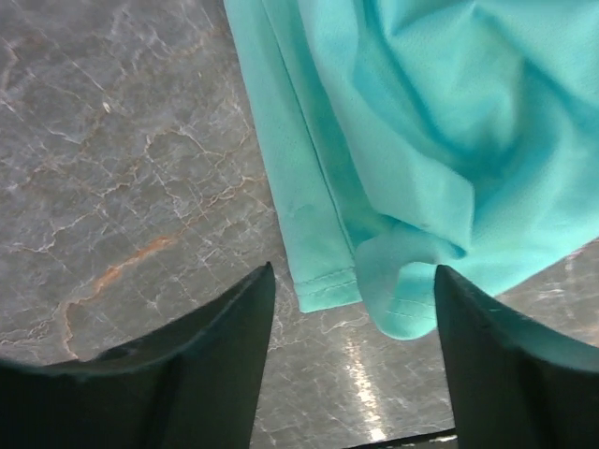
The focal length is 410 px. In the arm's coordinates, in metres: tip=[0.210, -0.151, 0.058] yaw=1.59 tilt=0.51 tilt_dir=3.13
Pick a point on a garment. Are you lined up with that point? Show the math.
Garment: at (478, 125)
Going straight down, the gripper lands at: (354, 265)
Offset right in the image ≈ 0.050 m
Offset up in the image ≈ 0.050 m
Image right, in the arm's axes = (cos(yaw), sin(yaw)) = (cos(1.59), sin(1.59)) = (-0.019, 1.000)
Image up, in the arm's axes = (-sin(yaw), cos(yaw)) = (-1.000, -0.019)
Move = offset right × image right + offset up × image up = 0.050 × (-0.019, 1.000) + 0.050 × (-1.000, -0.019) = (-0.051, 0.049) m
Goal = tip + move = (0.210, -0.151) + (-0.051, 0.049) = (0.159, -0.102) m
Length of the move = √((-0.051)² + 0.049²) = 0.071 m
Lined up (within 0.02 m)? 0.071 ≥ 0.02, so no
